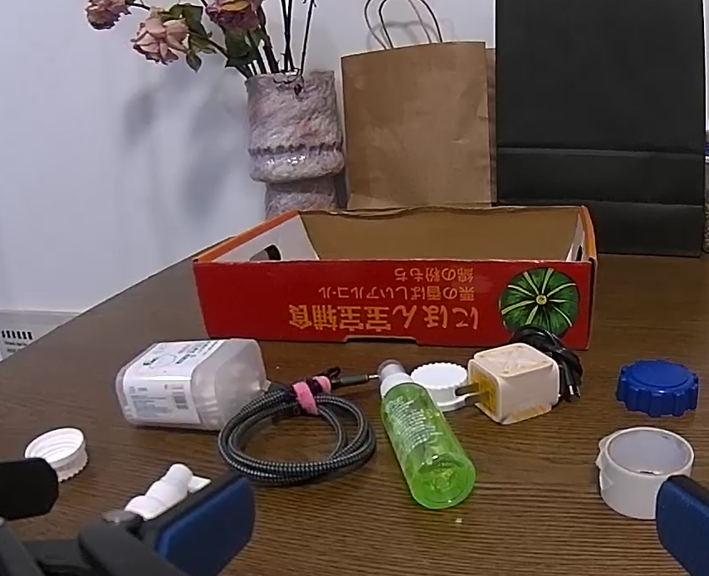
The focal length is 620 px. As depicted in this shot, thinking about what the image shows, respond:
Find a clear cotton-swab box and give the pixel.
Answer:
(191,384)

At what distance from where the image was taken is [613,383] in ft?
1.26

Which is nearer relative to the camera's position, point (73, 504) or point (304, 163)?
point (73, 504)

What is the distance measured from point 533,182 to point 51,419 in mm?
578

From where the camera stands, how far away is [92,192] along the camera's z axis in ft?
3.62

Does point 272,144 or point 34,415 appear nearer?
point 34,415

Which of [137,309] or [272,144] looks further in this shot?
[272,144]

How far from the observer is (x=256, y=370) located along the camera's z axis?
405mm

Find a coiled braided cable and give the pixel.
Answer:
[297, 432]

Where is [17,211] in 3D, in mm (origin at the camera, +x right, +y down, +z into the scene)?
(-737, -175, 1192)

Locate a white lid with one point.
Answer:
[56,453]

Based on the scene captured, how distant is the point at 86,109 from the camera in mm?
1054

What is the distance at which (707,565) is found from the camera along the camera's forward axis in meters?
0.09

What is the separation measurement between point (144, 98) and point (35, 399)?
2.297 feet

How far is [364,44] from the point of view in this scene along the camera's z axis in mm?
847

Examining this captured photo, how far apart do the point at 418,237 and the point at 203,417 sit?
1.258 feet

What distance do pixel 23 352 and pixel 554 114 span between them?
0.64 m

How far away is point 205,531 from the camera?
0.11 m

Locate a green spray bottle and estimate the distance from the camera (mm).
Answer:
(422, 439), 290 mm

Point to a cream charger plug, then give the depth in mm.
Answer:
(512,384), 343 mm

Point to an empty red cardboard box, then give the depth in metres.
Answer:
[394,307], 0.472 metres

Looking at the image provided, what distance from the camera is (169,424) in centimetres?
37.6

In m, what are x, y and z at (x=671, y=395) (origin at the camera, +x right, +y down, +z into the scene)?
(0.188, 0.063, 0.331)
